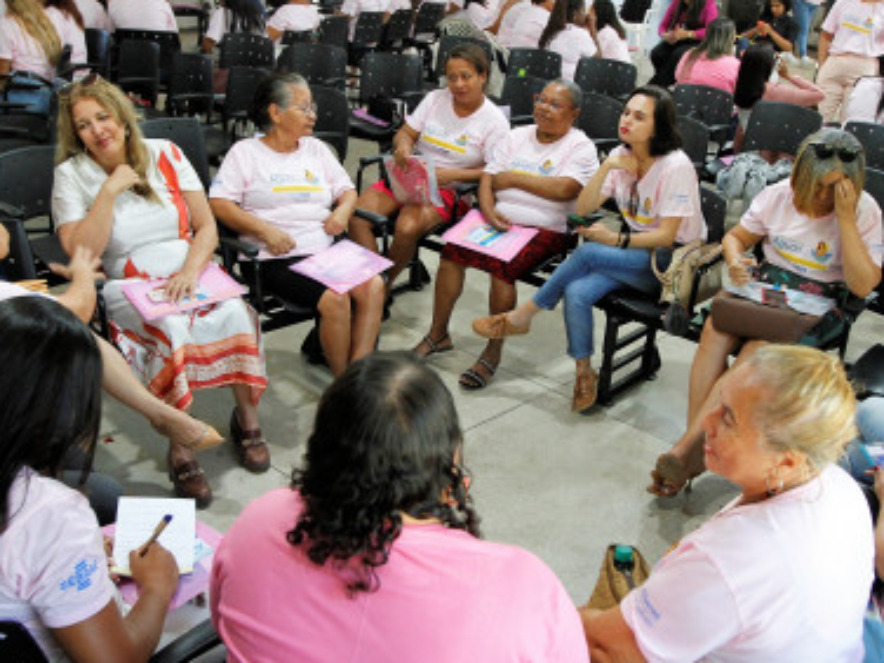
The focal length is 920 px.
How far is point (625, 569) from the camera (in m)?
1.853
